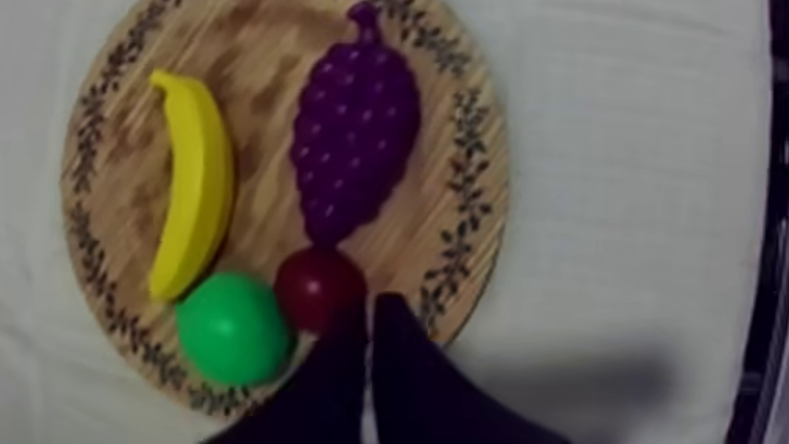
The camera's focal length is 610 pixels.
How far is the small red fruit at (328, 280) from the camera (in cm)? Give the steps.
Physical span ~ 4.8 cm
Edge pixels: (290, 319), (350, 259)
Apparent span = sqrt((350 - 290)**2 + (319 - 259)**2) = 85 px
Distance = focal length * physical span / apparent span = 610 * 4.8 / 85 = 34.4 cm
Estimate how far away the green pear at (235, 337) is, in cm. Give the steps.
Physical span ~ 7.0 cm
Edge pixels: (205, 279), (260, 384)
Apparent span = sqrt((260 - 205)**2 + (384 - 279)**2) = 119 px
Distance = focal length * physical span / apparent span = 610 * 7.0 / 119 = 35.9 cm
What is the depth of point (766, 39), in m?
0.31
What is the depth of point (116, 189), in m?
0.42
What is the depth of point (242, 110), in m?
0.40
